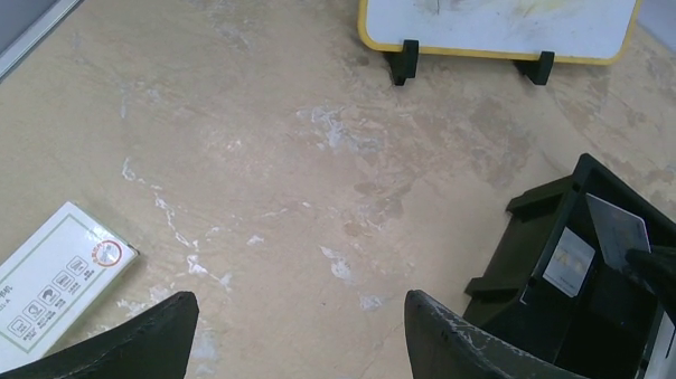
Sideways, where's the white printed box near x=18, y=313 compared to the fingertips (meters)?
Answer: left by 0.18 m
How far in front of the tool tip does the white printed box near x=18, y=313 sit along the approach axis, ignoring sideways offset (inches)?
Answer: 2 in
